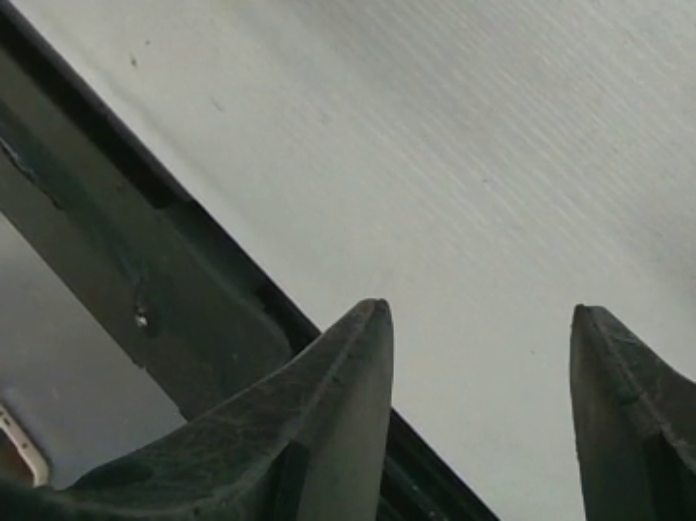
Can you tell how much farther the camera is from the point at column 423, row 415 than from the point at column 667, row 2? Answer: It's 144 mm deeper.
which one is more distant the point at column 632, row 512 or the point at column 266, row 246 Answer: Farther: the point at column 266, row 246
Tell me by how much the point at column 274, row 293 is farther from the camera than the point at column 301, row 475. Answer: The point at column 274, row 293 sits 276 mm further back.
Quick one: depth of the point at column 402, row 349? Answer: That's 300 mm.
Say how far the point at column 266, row 246 is from the point at column 274, row 293. Answer: Looks like 32 mm.
